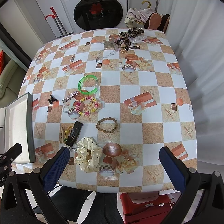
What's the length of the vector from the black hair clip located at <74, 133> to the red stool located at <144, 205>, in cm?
64.8 centimetres
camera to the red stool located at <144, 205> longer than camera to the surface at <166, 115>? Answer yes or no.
yes
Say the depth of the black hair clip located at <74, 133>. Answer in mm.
307 millimetres
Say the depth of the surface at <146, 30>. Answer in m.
0.441 metres
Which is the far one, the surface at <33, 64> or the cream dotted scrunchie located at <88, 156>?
the surface at <33, 64>
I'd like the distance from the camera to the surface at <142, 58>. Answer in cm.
38.2 centimetres
